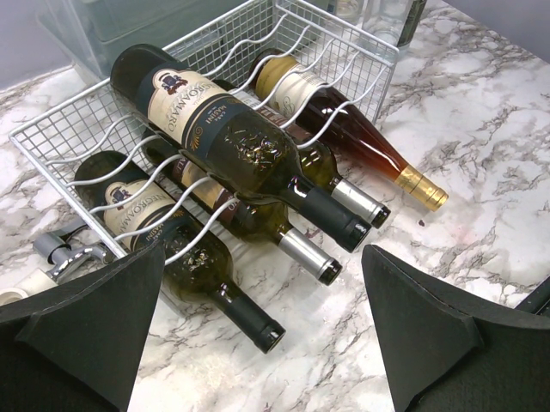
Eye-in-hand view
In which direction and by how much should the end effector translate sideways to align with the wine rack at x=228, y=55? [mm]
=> 57 mm left.
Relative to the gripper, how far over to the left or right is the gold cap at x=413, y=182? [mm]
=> 177 mm right.
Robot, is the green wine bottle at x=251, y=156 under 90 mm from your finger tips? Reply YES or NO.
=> NO.
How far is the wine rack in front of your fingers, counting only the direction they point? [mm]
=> Around 348 mm.
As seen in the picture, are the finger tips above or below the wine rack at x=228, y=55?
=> Below.
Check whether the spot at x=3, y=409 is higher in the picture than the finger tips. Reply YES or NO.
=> NO.
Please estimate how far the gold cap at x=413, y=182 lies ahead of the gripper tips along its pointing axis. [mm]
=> Around 215 mm.
